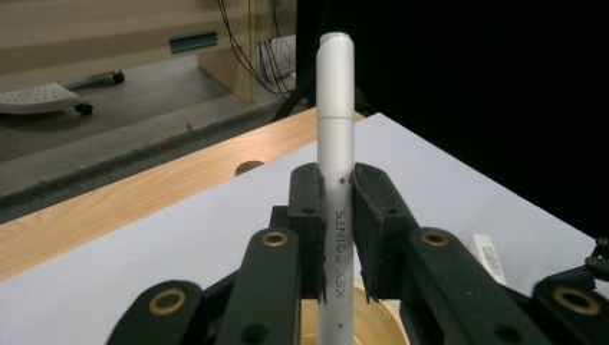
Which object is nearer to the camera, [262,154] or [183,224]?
[183,224]

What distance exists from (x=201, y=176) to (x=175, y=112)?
1.29 m

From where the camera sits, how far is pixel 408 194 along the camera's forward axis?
15.85 inches

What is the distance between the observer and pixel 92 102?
1.57 metres

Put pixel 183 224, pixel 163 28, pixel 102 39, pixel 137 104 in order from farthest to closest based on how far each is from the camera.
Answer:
1. pixel 137 104
2. pixel 163 28
3. pixel 102 39
4. pixel 183 224

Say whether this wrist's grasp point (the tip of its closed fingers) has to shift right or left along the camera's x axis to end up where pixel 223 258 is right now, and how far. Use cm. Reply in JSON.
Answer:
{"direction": "left", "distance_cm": 9.1}

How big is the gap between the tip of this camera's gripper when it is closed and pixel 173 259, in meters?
0.25

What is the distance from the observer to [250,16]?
1.40 metres

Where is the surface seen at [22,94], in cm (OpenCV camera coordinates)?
(-127.1, -35.3, 139.2)

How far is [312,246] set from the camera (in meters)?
0.07

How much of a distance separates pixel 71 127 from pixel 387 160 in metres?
1.54

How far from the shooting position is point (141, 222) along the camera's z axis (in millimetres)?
332

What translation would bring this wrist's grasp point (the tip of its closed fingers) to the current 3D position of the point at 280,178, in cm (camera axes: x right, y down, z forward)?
(-4.1, 0.1, 28.9)

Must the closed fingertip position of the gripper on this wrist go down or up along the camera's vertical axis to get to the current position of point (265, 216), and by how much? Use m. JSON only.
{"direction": "down", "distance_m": 0.042}

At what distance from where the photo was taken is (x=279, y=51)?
2.01 meters

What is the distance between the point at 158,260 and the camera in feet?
0.99

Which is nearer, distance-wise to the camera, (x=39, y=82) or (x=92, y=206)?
(x=92, y=206)

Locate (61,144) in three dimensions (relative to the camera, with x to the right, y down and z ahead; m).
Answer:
(-1.041, -0.121, 1.320)

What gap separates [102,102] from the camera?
1574 millimetres

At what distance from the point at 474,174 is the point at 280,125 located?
307mm

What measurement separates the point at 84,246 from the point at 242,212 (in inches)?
6.20

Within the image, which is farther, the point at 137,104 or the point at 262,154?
the point at 137,104

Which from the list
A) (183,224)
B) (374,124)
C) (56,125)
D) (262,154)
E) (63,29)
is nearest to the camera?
(183,224)

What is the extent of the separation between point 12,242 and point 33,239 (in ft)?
0.06

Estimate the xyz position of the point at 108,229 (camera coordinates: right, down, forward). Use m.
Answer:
(-0.219, 0.063, 0.346)

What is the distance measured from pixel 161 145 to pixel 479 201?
130.1 cm

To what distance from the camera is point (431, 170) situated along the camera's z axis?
44.5cm
